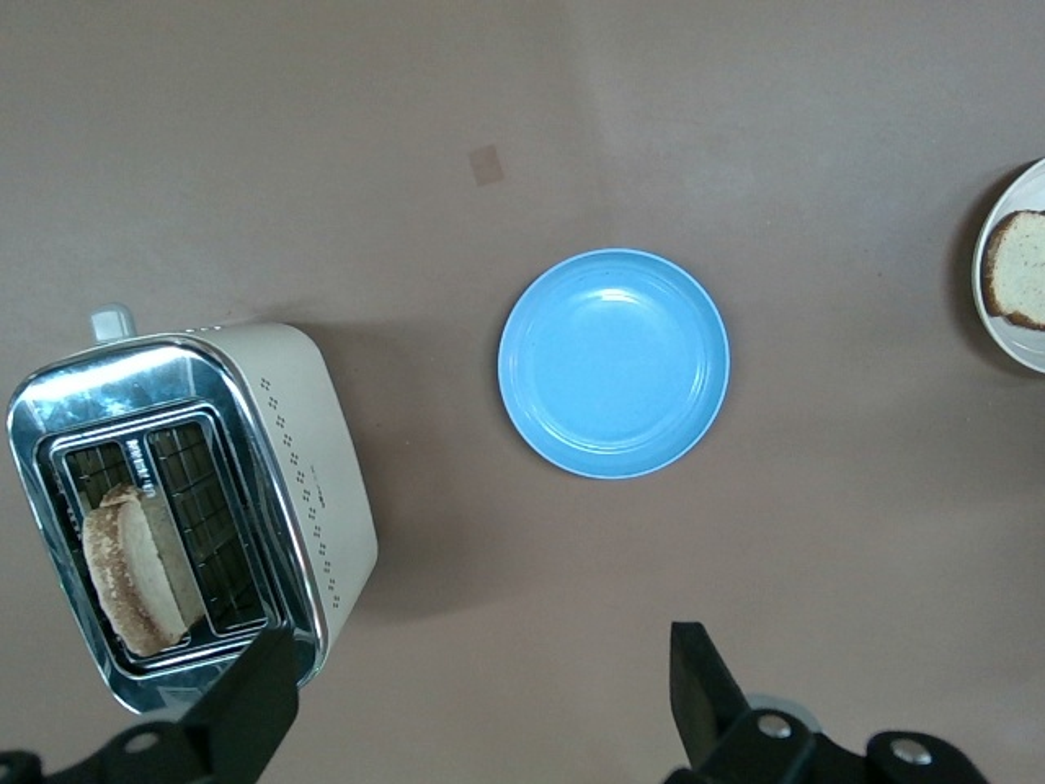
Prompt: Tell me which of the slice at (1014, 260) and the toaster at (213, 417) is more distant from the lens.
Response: The slice

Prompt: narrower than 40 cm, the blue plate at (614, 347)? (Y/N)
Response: Y

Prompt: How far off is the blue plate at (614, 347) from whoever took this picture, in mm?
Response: 555 mm

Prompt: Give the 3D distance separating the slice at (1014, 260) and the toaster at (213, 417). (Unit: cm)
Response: 65.1 cm

